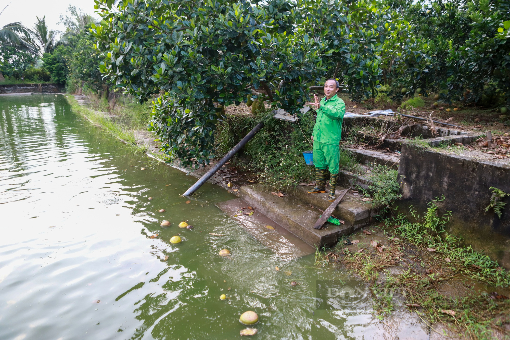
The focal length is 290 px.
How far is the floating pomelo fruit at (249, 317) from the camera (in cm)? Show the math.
Edge pixels: (239, 318), (258, 318)
True size parallel to the image plane ≈ 16.3 cm
Apparent size = 258 - 239 = 19 px
Distance = focal length · true size / apparent size = 290 · 16.3 / 19 = 248.8 cm
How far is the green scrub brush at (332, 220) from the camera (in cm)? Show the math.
Edge pixels: (326, 218), (340, 223)
True size parallel to the image plane ≈ 19.0 cm
Apparent size = √((340 - 326)² + (223 - 218)²) = 15 px
Distance = focal length · true size / apparent size = 290 · 19.0 / 15 = 367.3 cm
